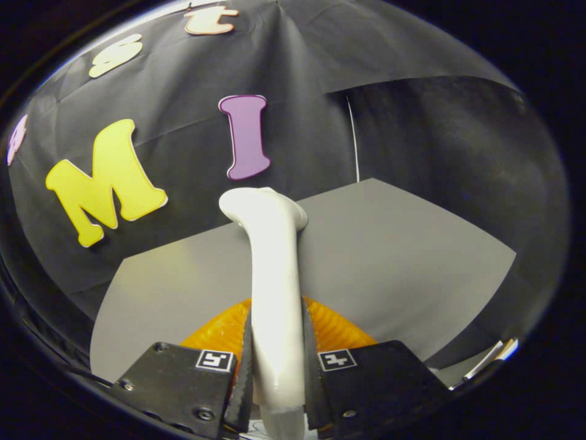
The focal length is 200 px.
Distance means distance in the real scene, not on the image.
Straight-line distance, the spot at (392, 318) to the spot at (383, 190): 0.27 metres.
The spot at (383, 190) and the spot at (392, 318) differ in depth, and the closer of them is the spot at (392, 318).
A string stretched from the spot at (340, 212) to the spot at (144, 192) would measure 0.50 metres.
In camera coordinates, the spot at (186, 215) has a depth of 0.52 metres.
The estimated distance from the spot at (186, 215) to the spot at (191, 241) is 0.29 metres.
